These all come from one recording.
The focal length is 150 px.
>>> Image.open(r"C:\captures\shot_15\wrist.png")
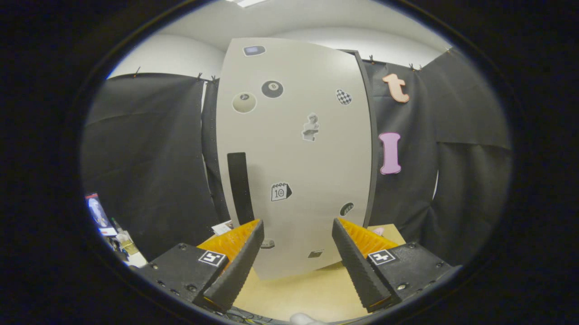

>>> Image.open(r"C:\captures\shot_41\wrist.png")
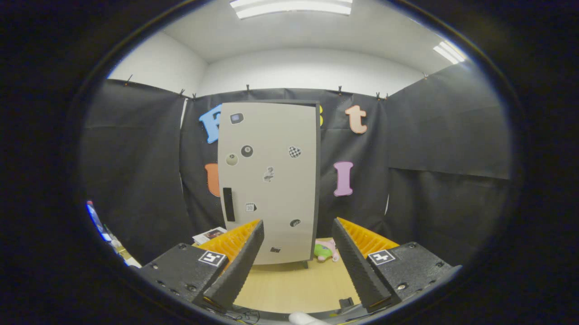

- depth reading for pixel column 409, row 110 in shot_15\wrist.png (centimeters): 70
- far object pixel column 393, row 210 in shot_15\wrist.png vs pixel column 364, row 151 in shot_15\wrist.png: pixel column 393, row 210 in shot_15\wrist.png
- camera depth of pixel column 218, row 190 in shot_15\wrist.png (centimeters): 105
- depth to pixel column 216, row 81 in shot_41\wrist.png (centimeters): 117
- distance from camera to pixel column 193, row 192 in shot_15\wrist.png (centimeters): 91
